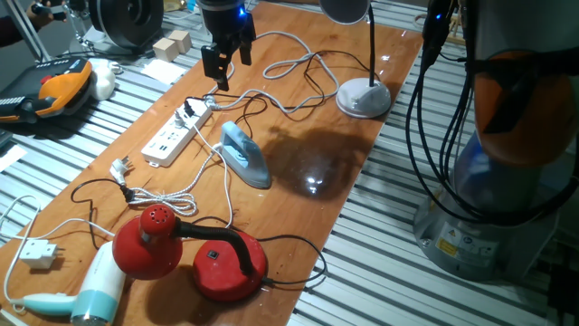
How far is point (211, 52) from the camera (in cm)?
72.3
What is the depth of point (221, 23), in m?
0.712
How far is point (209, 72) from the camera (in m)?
0.759
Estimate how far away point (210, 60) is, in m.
0.740
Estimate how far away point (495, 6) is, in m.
0.466
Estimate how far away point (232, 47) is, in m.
0.760
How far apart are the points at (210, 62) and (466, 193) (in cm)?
48.8
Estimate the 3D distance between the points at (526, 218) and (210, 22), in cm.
61.2
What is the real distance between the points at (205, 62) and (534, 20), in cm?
50.8
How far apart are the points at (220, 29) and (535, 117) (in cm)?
50.2
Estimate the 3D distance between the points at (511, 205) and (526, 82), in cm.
24.9
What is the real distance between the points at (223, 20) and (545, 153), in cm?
52.2
